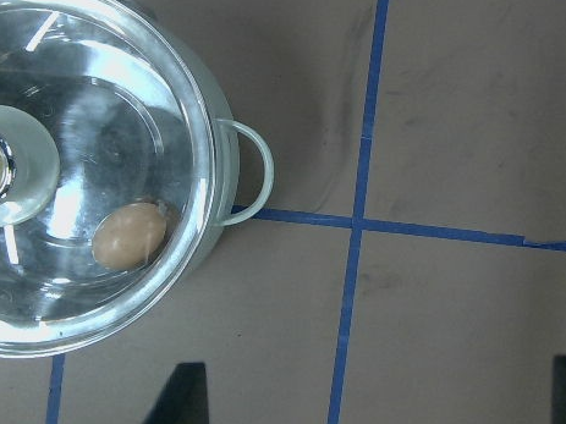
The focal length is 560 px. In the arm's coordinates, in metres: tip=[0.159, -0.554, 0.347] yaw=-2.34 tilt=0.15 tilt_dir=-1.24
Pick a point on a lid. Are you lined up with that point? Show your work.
Lid: pixel (54, 70)
Where the gripper would land: (322, 243)
Gap right in the image ≈ -0.199 m
Gap up in the image ≈ 0.140 m
Image right, in the arm's axes = (cos(yaw), sin(yaw)) = (cos(-2.34), sin(-2.34)) = (-0.696, -0.718)
Image up, in the arm's axes = (-sin(yaw), cos(yaw)) = (0.718, -0.696)
Move = gap right × image right + gap up × image up = -0.199 × (-0.696, -0.718) + 0.140 × (0.718, -0.696) = (0.239, 0.045) m
New position = tip + move = (0.159, -0.554) + (0.239, 0.045) = (0.398, -0.509) m
Distance to move = √(0.239² + 0.045²) = 0.243 m
Lined up (within 0.02 m)? 0.243 ≥ 0.02, so no
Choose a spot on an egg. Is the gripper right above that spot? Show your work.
Egg: pixel (130, 235)
Where the gripper would land: (322, 243)
Gap right in the image ≈ -0.139 m
Gap up in the image ≈ 0.019 m
Image right, in the arm's axes = (cos(yaw), sin(yaw)) = (cos(-2.34), sin(-2.34)) = (-0.696, -0.718)
Image up, in the arm's axes = (-sin(yaw), cos(yaw)) = (0.718, -0.696)
Move = gap right × image right + gap up × image up = -0.139 × (-0.696, -0.718) + 0.019 × (0.718, -0.696) = (0.110, 0.087) m
New position = tip + move = (0.159, -0.554) + (0.110, 0.087) = (0.269, -0.467) m
Distance to move = √(0.110² + 0.087²) = 0.140 m
Lined up (within 0.02 m)? 0.140 ≥ 0.02, so no
